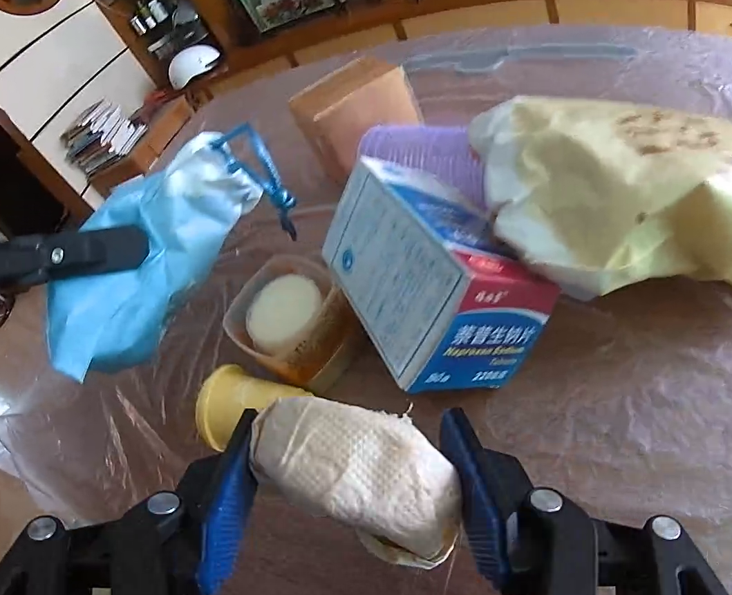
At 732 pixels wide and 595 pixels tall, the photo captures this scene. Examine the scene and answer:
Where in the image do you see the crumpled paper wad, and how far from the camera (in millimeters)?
(359,476), 78 millimeters

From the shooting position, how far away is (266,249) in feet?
0.773

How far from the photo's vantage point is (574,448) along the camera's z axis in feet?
0.400

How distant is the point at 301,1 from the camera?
1504 mm

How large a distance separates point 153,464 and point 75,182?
190.3 cm

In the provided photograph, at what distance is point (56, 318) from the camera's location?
4.85 inches

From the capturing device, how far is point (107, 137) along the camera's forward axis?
4.715 feet

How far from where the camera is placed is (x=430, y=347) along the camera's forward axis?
125 millimetres

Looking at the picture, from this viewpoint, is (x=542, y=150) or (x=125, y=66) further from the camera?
(x=125, y=66)

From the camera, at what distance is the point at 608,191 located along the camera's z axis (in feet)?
0.340

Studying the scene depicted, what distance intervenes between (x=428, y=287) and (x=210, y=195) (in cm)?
9.1

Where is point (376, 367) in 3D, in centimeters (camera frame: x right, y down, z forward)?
(0.4, 2.8, 16.7)

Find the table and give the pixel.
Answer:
(687,441)

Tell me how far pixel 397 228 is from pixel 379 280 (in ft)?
0.064

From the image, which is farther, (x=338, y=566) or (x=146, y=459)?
(x=146, y=459)

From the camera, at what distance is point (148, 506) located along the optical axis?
6.6 centimetres

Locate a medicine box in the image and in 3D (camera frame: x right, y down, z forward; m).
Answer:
(424, 296), at (0.018, 0.000, 0.128)

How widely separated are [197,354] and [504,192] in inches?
6.54

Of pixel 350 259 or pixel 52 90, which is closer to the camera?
pixel 350 259

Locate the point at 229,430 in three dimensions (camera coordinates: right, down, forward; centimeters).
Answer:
(-4.8, 4.7, 14.0)
